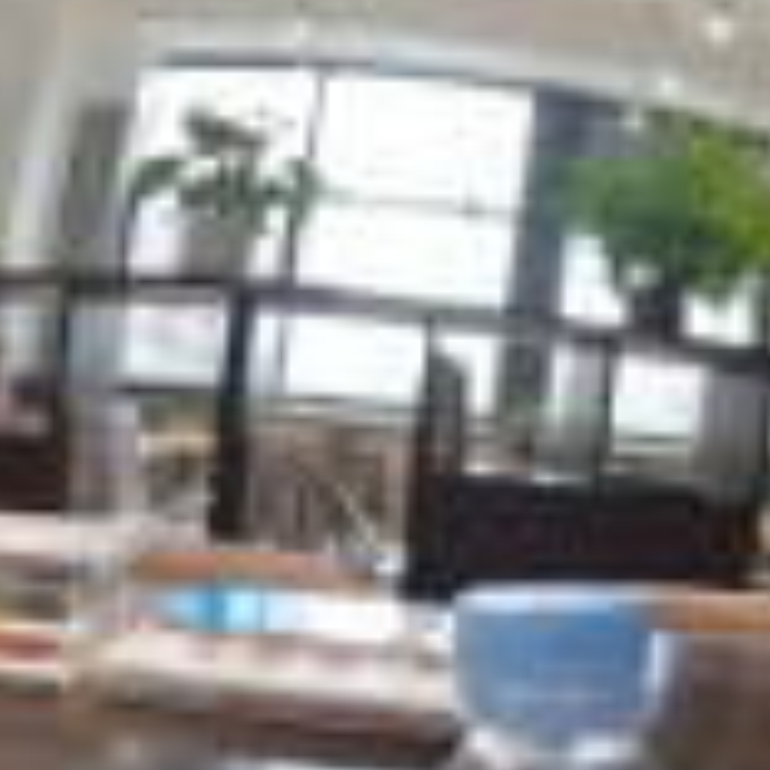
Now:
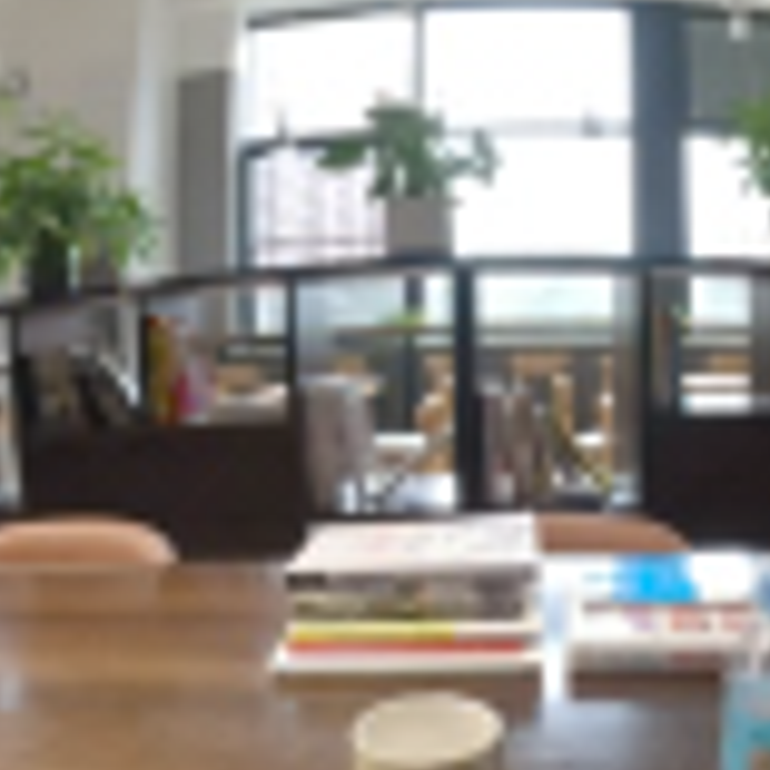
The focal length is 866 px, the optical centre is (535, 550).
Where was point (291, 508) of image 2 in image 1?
hidden
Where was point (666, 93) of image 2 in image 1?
[556, 185]
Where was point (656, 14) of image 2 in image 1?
[559, 104]
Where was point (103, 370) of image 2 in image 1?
out of view
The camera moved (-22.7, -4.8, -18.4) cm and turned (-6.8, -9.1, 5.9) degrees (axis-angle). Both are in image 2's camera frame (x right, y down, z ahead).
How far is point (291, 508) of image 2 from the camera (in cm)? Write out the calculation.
Match in image 1: hidden, so can't triangulate
Depth ≈ 192.6 cm
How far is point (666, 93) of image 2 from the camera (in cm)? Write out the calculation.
Match in image 1: (556, 185)
Lens distortion: too large to triangulate
Depth ≈ 611.1 cm
